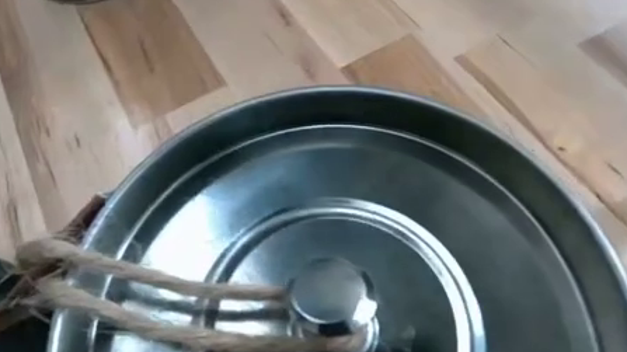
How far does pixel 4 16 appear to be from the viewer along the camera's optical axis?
0.746ft

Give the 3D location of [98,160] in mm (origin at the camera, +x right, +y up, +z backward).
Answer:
(-87, 6, -180)

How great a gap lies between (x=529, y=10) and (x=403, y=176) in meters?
0.158

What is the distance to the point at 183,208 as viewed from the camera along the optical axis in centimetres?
9.2

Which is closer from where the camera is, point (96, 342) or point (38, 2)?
point (96, 342)

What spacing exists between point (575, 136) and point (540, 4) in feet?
0.237

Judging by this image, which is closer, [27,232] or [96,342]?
[96,342]

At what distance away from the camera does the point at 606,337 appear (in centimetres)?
7.3

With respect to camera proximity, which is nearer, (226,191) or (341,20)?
(226,191)

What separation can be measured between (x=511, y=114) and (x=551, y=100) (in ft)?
0.060

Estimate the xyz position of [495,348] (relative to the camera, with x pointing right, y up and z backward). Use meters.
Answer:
(0.032, -0.030, -0.080)

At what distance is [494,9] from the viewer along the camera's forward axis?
213 mm

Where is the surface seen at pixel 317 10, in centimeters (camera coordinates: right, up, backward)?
(0.2, 7.8, -21.7)

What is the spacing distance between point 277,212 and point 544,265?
0.051 meters

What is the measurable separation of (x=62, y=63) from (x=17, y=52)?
27mm

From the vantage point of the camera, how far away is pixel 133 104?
0.636 ft

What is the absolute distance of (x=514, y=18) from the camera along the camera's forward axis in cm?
20.9

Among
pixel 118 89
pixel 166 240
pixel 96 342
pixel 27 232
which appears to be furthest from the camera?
pixel 118 89

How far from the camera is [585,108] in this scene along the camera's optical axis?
0.599ft

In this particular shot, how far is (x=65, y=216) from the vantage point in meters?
0.168

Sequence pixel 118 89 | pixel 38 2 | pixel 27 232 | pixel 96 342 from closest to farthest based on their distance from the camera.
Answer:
pixel 96 342
pixel 27 232
pixel 118 89
pixel 38 2

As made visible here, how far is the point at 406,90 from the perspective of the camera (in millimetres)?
191
